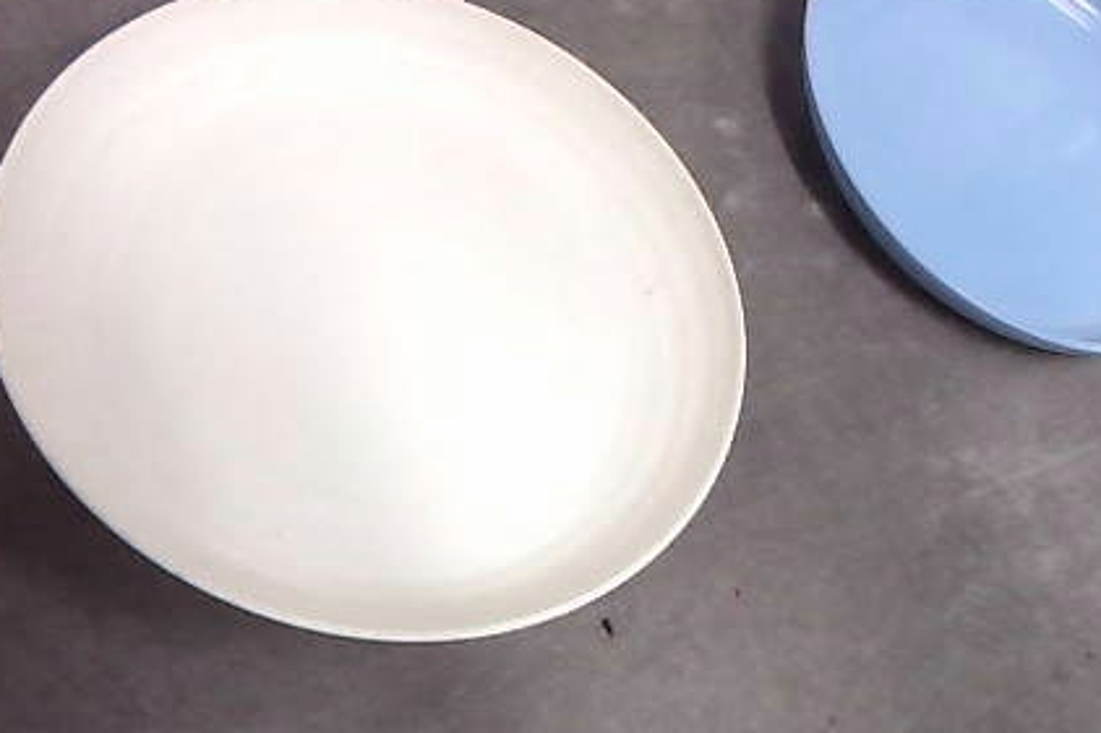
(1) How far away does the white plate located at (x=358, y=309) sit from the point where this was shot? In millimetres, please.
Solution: 343
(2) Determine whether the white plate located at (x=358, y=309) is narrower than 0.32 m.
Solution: Yes
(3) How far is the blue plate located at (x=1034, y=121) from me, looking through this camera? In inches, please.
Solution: 18.8
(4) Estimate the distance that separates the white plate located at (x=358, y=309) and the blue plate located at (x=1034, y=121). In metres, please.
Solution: 0.287
